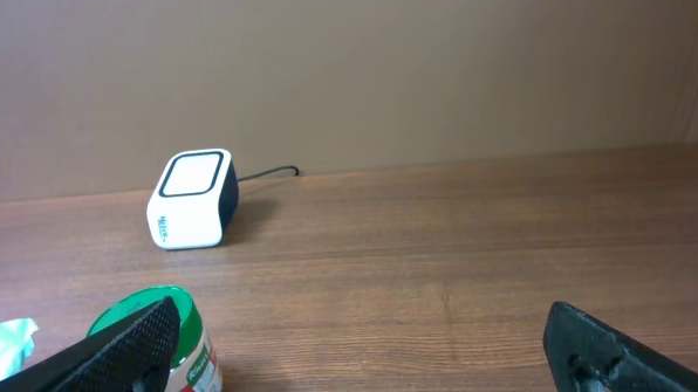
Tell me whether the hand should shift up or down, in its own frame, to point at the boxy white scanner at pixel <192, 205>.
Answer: Down
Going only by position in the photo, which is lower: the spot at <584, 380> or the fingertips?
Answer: The spot at <584, 380>
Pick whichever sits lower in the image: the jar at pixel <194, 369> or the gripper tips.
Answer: The jar at pixel <194, 369>
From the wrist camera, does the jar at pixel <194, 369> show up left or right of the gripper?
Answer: Left
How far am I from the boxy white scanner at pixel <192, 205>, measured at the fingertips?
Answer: 413 millimeters
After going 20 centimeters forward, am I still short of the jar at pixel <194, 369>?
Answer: No
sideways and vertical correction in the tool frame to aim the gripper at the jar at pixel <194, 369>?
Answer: 111 millimeters left, 145 millimeters down
